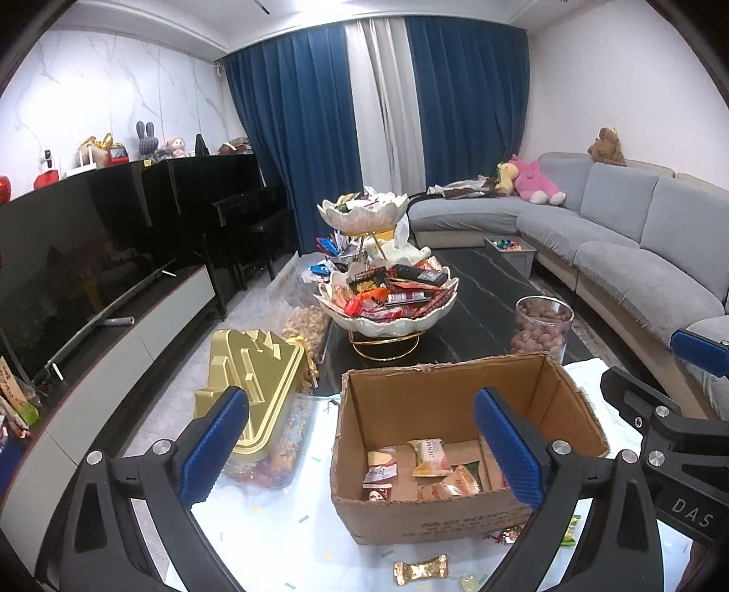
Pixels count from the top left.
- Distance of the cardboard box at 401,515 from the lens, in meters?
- About 0.166 meters.
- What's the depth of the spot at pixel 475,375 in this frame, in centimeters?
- About 27.9 centimeters.
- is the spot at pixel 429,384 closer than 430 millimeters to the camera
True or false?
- True.
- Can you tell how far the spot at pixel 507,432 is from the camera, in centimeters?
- About 7.7 centimeters.
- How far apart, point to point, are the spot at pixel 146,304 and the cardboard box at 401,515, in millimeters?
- About 1442 millimeters.
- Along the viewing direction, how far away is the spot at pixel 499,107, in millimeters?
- About 1894 millimeters.
